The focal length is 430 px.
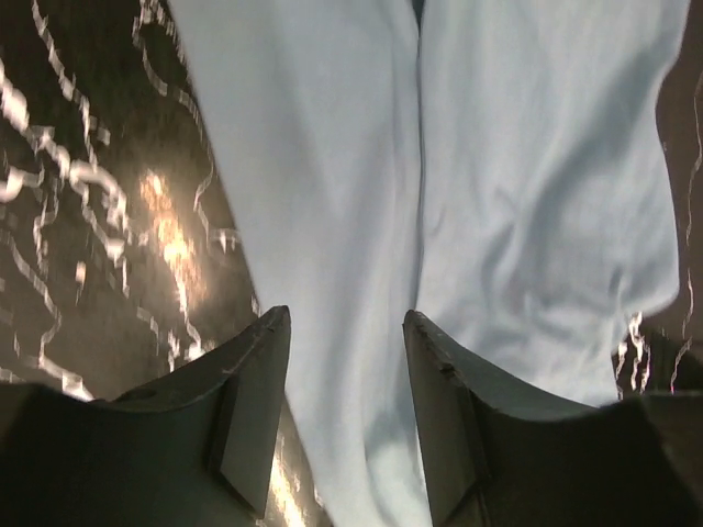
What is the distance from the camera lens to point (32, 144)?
0.19m

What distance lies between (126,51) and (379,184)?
0.12 meters

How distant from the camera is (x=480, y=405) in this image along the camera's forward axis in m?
0.07

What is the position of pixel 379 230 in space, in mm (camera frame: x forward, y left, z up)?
(222, -14, 19)

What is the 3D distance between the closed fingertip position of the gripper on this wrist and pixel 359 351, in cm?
10.4

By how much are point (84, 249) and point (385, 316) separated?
0.519 feet

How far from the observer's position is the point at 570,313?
23.6cm

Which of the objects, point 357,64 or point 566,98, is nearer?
point 357,64

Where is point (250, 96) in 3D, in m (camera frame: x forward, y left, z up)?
(0.194, 0.047, 0.078)

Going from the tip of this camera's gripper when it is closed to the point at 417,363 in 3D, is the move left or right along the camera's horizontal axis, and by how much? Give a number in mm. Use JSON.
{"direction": "right", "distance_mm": 21}

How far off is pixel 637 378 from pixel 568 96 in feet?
0.72

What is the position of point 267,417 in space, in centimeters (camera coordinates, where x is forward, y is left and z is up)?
(11.4, 2.3, -4.0)

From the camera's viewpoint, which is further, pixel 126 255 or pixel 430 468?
pixel 126 255

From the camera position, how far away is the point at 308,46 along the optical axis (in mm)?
189

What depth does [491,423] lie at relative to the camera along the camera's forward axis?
60 millimetres

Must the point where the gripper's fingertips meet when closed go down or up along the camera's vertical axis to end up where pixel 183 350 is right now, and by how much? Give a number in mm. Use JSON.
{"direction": "down", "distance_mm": 26}

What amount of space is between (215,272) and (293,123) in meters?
0.09

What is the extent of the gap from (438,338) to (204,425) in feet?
0.22

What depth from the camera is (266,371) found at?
0.11 metres

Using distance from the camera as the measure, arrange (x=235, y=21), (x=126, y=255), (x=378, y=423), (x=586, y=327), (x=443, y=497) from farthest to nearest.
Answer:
1. (x=378, y=423)
2. (x=586, y=327)
3. (x=126, y=255)
4. (x=235, y=21)
5. (x=443, y=497)

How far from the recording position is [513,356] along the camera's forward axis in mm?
250

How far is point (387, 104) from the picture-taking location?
0.657ft

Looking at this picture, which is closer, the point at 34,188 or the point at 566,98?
the point at 34,188

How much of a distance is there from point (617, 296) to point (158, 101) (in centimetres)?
25.1

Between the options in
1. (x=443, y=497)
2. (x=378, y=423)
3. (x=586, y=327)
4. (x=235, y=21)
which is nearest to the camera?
(x=443, y=497)

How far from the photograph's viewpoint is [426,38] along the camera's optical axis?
195 millimetres

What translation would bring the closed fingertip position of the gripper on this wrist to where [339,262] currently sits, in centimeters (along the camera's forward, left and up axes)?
(7.7, 0.5, 2.2)
